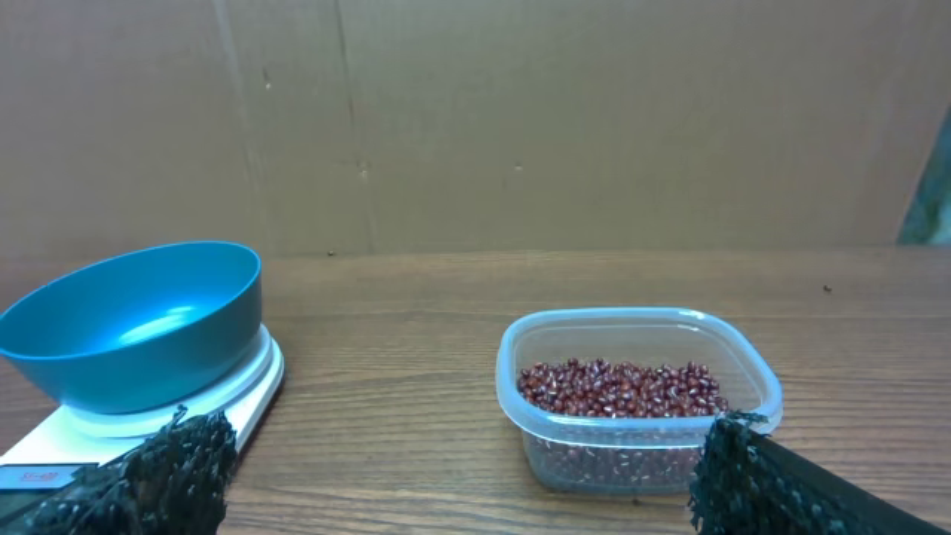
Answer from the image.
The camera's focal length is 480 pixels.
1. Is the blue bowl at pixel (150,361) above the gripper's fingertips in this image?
Yes.
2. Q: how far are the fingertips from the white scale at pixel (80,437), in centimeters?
The fingertips are 36.7cm from the white scale at pixel (80,437).
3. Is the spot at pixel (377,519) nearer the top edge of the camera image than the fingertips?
No.
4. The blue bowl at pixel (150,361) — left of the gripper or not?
Yes
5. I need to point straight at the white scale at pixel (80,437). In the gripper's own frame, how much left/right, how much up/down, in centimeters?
To line the gripper up with the white scale at pixel (80,437) in its own frame, it should move 27.0cm left and 17.4cm down.
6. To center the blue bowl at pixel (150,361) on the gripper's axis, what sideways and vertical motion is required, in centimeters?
To line the gripper up with the blue bowl at pixel (150,361) in its own frame, it should move 20.2cm left and 10.8cm down.
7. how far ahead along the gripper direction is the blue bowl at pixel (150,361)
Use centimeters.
17.4cm along the approach axis.
